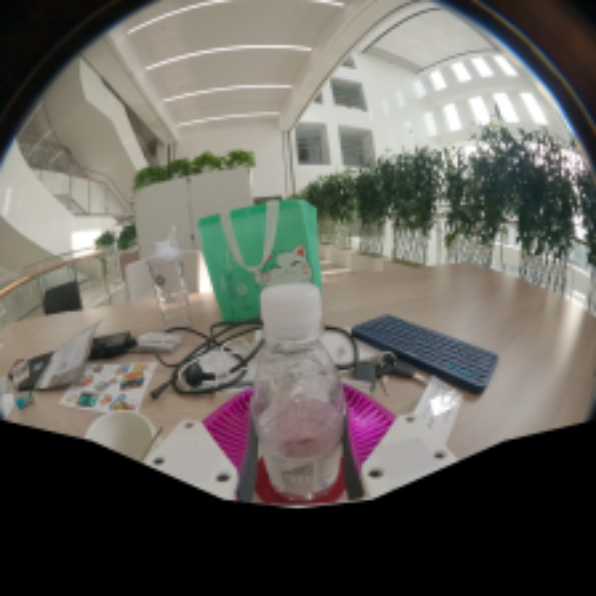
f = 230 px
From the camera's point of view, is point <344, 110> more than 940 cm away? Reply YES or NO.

NO

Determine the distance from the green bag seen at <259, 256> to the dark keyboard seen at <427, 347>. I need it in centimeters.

36.0

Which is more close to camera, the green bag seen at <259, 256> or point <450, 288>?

green bag seen at <259, 256>

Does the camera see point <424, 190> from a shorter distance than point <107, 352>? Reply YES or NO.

NO

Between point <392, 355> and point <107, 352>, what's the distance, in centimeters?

54.9

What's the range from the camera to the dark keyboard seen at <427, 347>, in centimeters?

33.8

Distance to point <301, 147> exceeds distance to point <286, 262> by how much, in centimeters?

604.7

